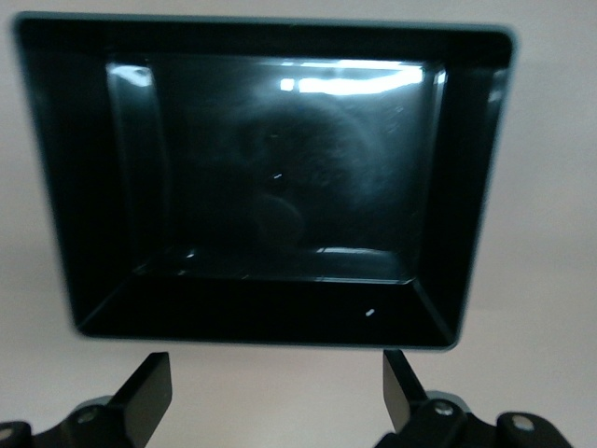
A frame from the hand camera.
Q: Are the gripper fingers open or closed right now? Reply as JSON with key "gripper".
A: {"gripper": "open"}
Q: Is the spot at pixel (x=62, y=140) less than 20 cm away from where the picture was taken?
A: No.
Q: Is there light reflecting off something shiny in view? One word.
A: Yes
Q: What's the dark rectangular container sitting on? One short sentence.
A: It's on a plain, pale surface.
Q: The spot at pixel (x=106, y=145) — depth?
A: Close to 33.2 cm.
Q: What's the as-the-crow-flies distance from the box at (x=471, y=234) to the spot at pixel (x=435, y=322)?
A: They're about 9.1 cm apart.
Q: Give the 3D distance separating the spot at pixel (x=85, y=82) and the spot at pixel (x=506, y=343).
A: About 49.7 cm apart.
